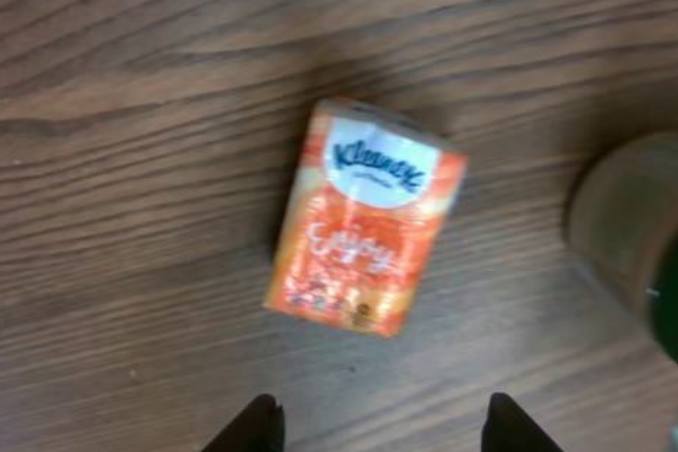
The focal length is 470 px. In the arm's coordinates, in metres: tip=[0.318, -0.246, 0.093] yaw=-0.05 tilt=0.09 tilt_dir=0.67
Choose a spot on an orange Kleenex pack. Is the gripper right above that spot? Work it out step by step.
Orange Kleenex pack: at (380, 171)
Going straight down, the gripper lands at: (360, 267)
Gap right in the picture ~ 0.006 m
Gap up in the picture ~ 0.034 m
Picture right, in the arm's axes = (cos(yaw), sin(yaw)) = (cos(-0.05), sin(-0.05)) = (0.999, -0.050)
Picture up, in the arm's axes = (-sin(yaw), cos(yaw)) = (0.050, 0.999)
Move = gap right * picture right + gap up * picture up = 0.006 * (0.999, -0.050) + 0.034 * (0.050, 0.999) = (0.008, 0.034) m
New position = tip + move = (0.318, -0.246) + (0.008, 0.034) = (0.326, -0.212) m
Length of the move = sqrt(0.008**2 + 0.034**2) = 0.035 m
Lined up (within 0.02 m)? 0.035 >= 0.02, so no
